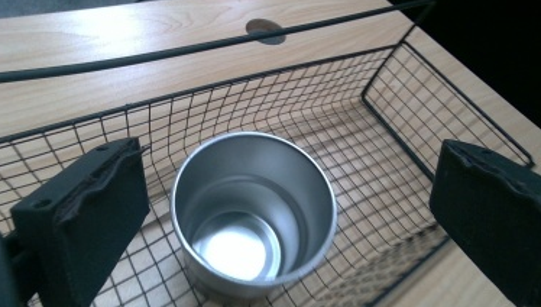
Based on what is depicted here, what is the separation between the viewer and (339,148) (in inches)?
11.58

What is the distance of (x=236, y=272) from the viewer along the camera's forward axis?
19.5 centimetres

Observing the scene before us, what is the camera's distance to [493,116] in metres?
0.390

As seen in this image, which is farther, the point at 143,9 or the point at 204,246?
the point at 143,9

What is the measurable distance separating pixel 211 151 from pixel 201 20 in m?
0.246

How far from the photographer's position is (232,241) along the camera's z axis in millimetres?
203

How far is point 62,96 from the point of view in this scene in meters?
0.261

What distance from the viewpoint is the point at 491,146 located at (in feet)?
1.162

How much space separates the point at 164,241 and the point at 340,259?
128 mm

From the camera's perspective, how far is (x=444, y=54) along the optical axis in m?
0.450

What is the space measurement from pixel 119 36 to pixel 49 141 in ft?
0.441

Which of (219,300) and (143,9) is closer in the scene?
(219,300)

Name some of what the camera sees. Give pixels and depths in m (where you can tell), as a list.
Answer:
- steel cup (252, 213): 0.209 m
- wire basket (397, 76)

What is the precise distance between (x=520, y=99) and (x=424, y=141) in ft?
1.516

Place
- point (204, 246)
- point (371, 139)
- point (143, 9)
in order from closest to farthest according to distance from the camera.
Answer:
point (204, 246) → point (371, 139) → point (143, 9)

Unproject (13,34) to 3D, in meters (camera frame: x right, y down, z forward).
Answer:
(-0.235, -0.109, 0.285)

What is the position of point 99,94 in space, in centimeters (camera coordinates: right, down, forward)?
(-14.8, -5.1, 27.0)

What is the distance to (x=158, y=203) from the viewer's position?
0.728ft
